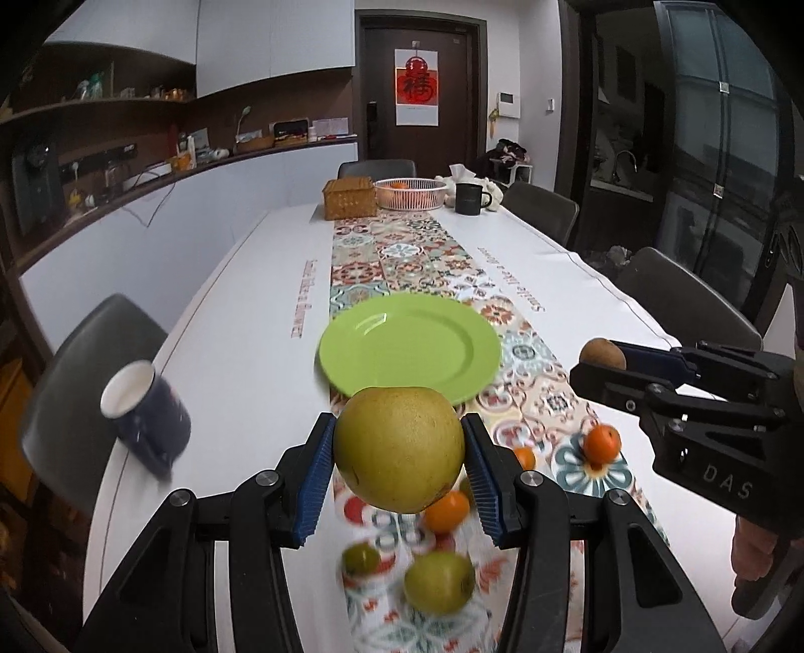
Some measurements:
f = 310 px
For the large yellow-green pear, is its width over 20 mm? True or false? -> true
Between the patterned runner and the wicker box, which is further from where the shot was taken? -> It would be the wicker box.
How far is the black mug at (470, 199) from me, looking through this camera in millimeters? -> Roughly 855 mm.
